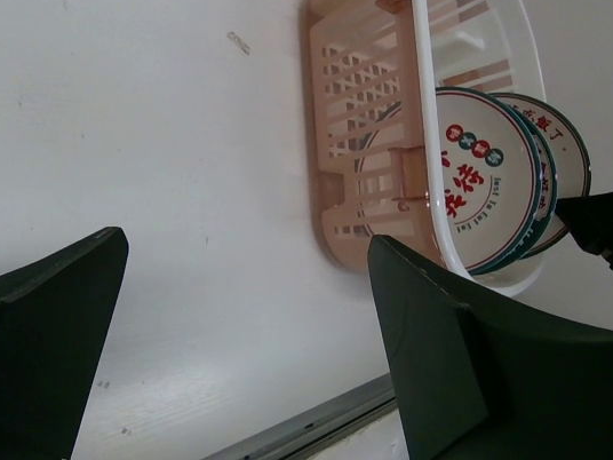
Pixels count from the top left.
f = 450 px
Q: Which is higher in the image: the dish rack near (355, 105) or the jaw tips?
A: The dish rack near (355, 105)
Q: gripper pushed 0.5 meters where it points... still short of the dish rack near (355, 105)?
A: Nope
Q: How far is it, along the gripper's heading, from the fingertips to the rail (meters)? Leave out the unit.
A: 0.026
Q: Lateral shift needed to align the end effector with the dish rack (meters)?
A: right 0.096
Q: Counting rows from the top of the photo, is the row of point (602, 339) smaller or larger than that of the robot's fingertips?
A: Larger
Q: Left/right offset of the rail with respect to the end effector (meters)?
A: right 0.067
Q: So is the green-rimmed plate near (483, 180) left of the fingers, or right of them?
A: right
